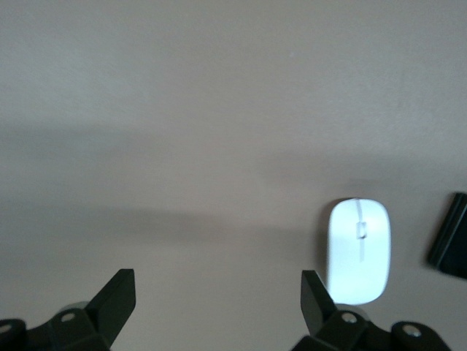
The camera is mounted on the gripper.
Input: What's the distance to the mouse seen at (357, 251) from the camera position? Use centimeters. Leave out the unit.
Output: 25.8
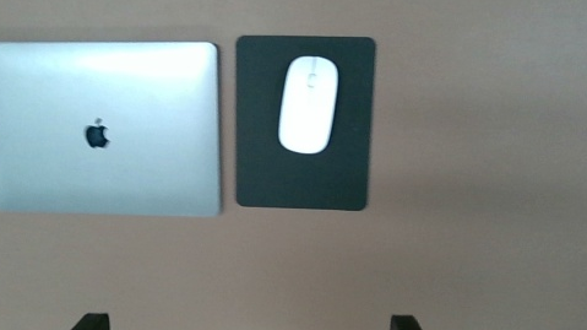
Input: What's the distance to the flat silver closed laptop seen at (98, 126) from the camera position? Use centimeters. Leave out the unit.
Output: 58.0
